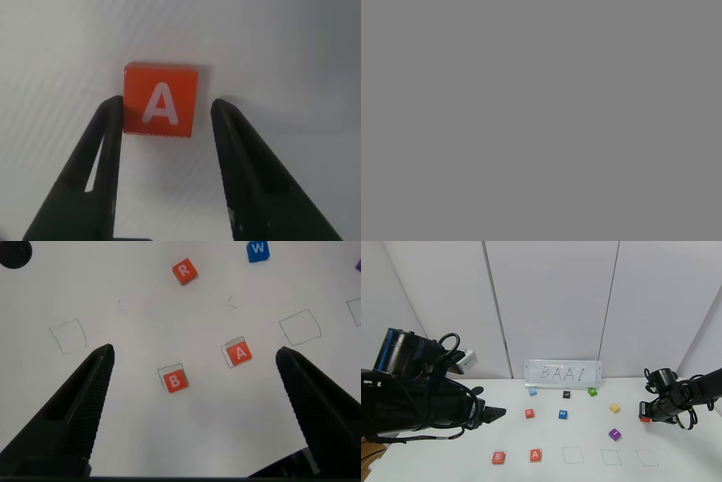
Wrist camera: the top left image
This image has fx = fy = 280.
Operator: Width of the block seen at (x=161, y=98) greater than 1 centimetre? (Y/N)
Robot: Y.
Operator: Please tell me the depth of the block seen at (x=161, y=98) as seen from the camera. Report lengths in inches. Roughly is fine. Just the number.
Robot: 4
